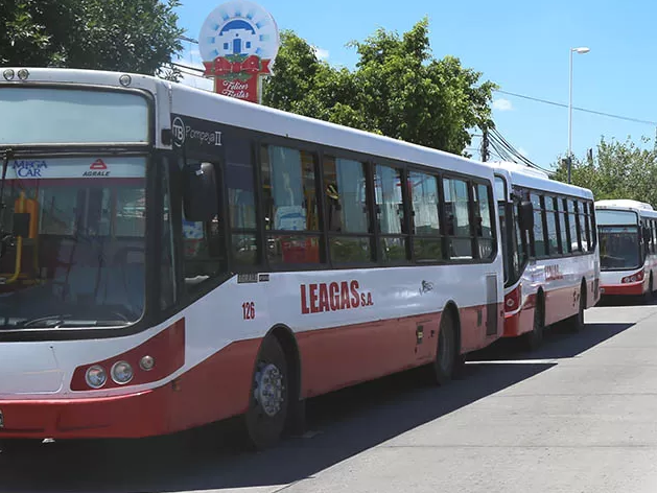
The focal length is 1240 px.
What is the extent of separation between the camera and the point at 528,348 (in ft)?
69.2

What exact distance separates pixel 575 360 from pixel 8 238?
12.3 meters

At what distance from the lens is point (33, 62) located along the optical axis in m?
17.7

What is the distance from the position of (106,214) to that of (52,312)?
2.57 feet

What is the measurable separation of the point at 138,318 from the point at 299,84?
31.2 m

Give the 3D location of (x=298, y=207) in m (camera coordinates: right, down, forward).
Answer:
(-0.28, -0.36, 11.33)

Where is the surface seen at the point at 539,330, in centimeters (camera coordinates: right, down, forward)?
(362, 144, 2143)

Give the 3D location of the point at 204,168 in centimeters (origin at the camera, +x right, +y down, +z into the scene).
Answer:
(-90, -56, 894)

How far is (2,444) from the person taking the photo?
35.2ft

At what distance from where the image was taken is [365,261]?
12887 millimetres

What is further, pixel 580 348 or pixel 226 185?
pixel 580 348

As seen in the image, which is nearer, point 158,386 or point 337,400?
point 158,386

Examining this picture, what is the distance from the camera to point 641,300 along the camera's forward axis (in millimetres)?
38943

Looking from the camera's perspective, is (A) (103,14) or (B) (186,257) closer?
(B) (186,257)

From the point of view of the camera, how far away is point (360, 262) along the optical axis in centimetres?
1277

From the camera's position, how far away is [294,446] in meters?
10.9

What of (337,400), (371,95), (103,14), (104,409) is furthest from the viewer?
(371,95)

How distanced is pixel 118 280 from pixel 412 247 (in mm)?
6279

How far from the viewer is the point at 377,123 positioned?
124 feet

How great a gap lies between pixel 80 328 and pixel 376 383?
8.20 m

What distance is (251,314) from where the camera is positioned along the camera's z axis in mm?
10165

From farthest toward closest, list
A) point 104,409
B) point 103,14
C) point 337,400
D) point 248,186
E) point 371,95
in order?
point 371,95, point 103,14, point 337,400, point 248,186, point 104,409

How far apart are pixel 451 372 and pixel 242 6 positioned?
7.66 metres
